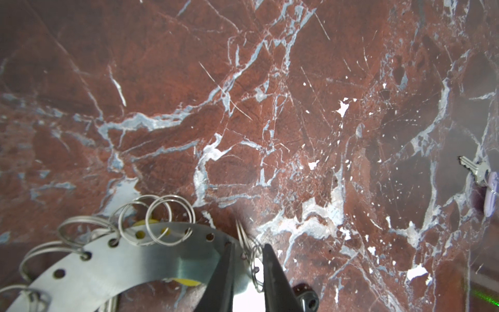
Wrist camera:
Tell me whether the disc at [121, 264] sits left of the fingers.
Yes.
